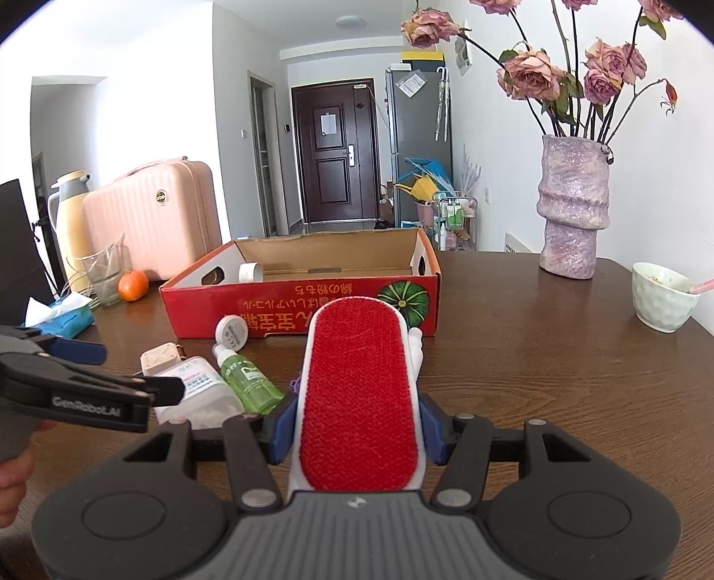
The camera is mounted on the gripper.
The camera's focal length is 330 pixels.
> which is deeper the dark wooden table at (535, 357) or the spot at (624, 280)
spot at (624, 280)
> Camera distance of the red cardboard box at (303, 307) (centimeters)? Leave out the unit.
35.0
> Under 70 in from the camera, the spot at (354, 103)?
no
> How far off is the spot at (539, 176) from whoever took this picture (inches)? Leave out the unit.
39.3
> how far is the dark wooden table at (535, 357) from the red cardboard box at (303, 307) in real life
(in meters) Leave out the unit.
0.250
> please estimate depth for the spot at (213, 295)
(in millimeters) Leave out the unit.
350
